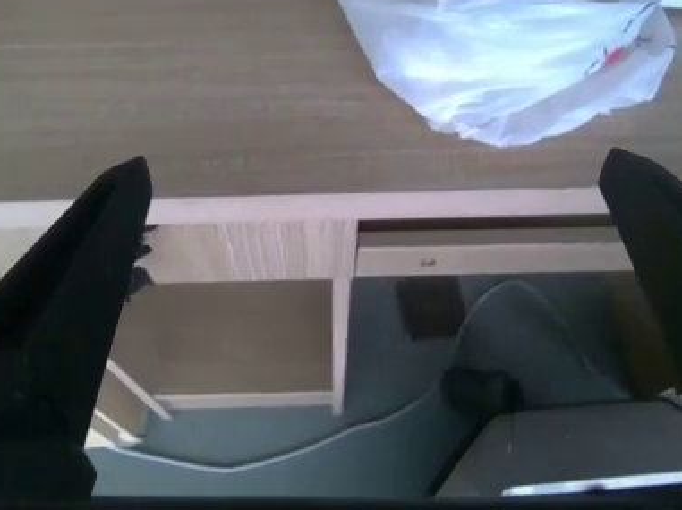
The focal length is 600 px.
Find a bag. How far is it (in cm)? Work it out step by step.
Position in the image: (507, 63)
Edge pixels: (342, 6), (659, 6)
Span in the image = 659 − 342 = 317 px
Real span ≈ 16.6 cm
Distance from the camera = focal length × real span / span in the image = 600 × 16.6 / 317 = 31.4 cm
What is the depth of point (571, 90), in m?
0.31
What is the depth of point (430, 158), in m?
0.33
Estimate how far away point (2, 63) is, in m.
0.38
